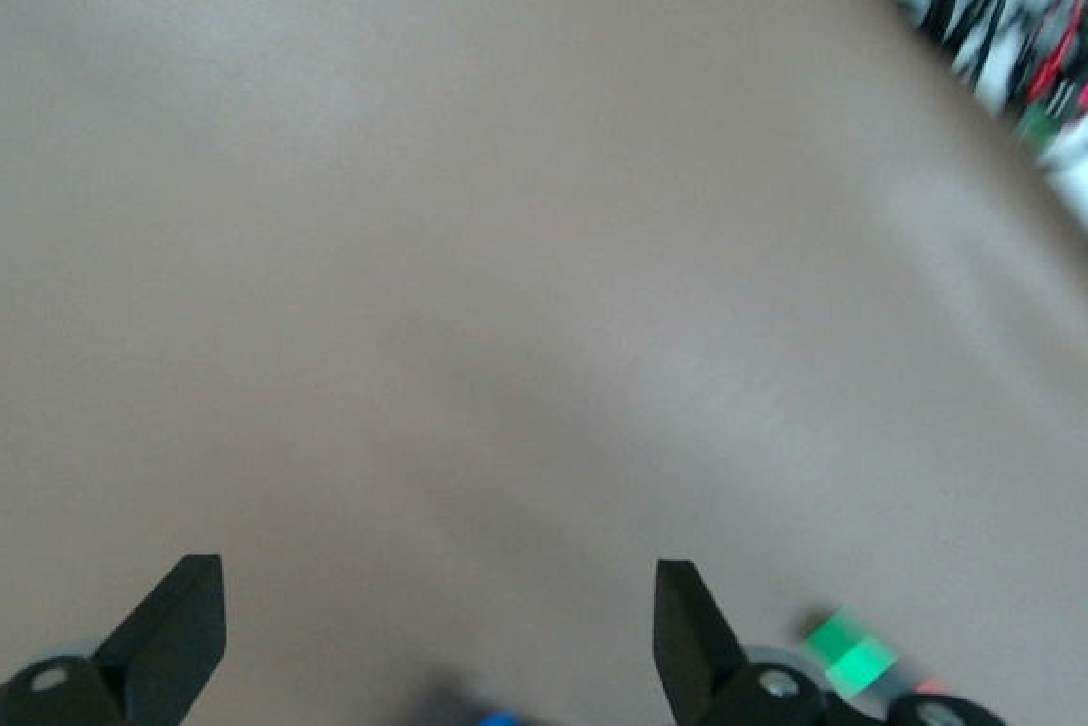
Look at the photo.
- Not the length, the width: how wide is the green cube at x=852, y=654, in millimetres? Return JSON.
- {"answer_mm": 45}
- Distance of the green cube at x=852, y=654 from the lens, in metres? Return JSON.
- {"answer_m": 0.55}
